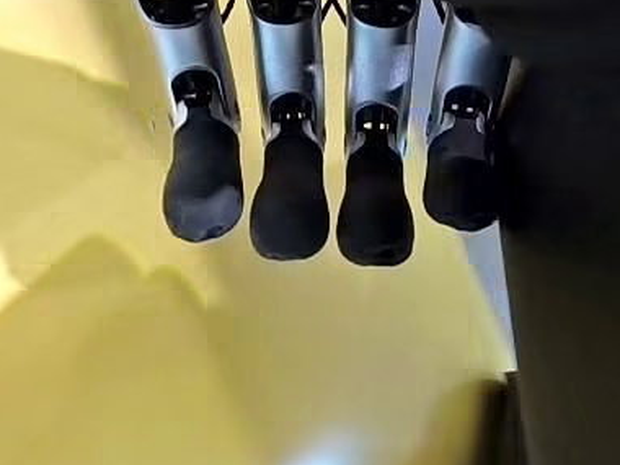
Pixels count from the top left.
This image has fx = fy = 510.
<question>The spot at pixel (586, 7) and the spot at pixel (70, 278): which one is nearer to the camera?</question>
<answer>spot at pixel (586, 7)</answer>
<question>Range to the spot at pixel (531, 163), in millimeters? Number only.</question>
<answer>92</answer>
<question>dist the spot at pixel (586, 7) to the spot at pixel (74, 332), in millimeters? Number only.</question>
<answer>184</answer>
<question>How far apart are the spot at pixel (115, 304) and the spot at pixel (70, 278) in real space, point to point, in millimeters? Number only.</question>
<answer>19</answer>
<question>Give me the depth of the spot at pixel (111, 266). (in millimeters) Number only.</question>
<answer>201</answer>
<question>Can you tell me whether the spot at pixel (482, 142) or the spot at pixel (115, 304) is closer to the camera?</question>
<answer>spot at pixel (482, 142)</answer>
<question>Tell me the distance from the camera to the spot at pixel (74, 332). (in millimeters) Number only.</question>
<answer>187</answer>
